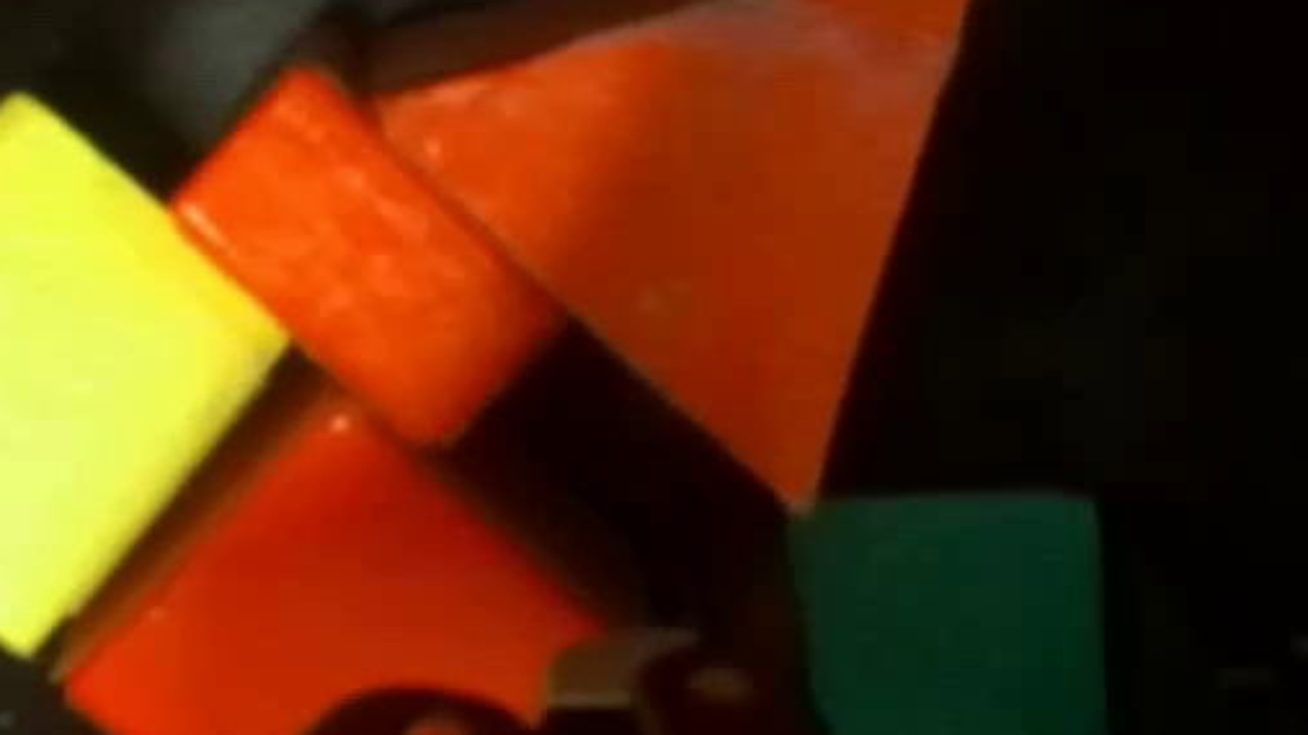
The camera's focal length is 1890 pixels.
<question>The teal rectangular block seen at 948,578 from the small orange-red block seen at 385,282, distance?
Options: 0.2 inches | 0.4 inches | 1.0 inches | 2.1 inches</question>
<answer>2.1 inches</answer>
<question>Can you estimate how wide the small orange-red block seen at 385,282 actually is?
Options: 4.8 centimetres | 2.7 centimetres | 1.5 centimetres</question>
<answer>1.5 centimetres</answer>
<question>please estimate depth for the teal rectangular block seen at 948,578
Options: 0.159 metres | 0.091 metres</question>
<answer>0.159 metres</answer>
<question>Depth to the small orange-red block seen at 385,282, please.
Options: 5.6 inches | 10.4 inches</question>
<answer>5.6 inches</answer>
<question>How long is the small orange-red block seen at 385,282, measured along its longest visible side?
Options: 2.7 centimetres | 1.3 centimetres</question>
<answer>2.7 centimetres</answer>
